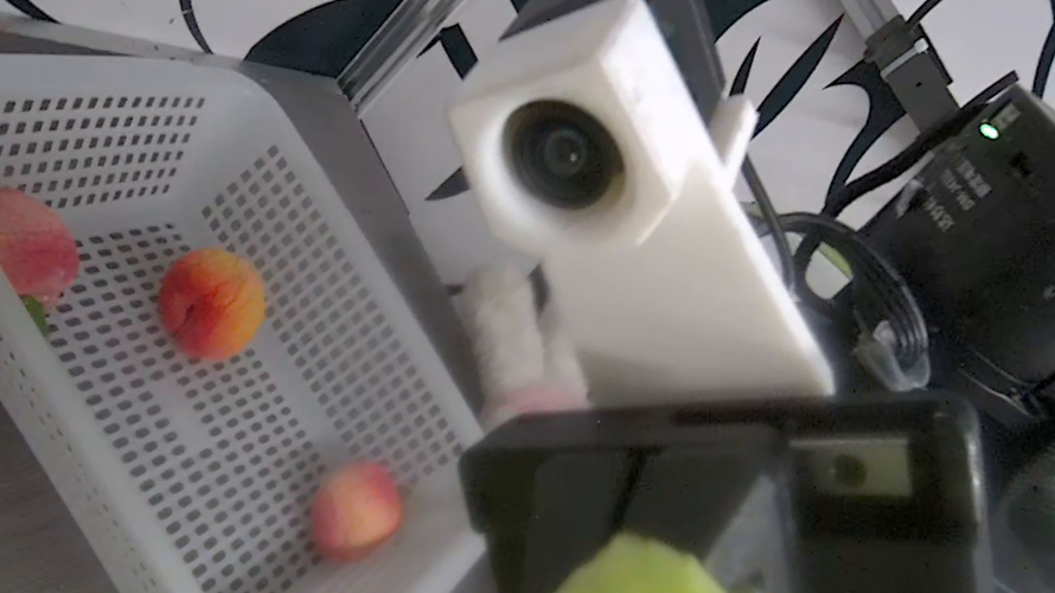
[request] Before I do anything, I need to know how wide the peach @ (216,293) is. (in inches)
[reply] 3 inches
